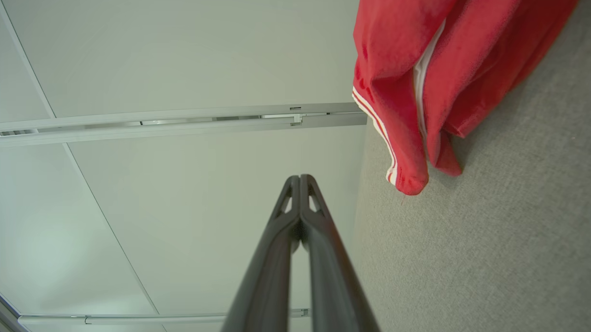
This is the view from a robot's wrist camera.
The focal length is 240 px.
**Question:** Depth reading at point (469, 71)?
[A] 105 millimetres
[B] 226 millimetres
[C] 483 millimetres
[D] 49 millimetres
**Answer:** A

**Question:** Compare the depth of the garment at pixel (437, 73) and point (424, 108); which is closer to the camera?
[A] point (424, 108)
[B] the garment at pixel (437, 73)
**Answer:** B

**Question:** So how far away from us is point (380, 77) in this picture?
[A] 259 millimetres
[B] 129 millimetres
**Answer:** B

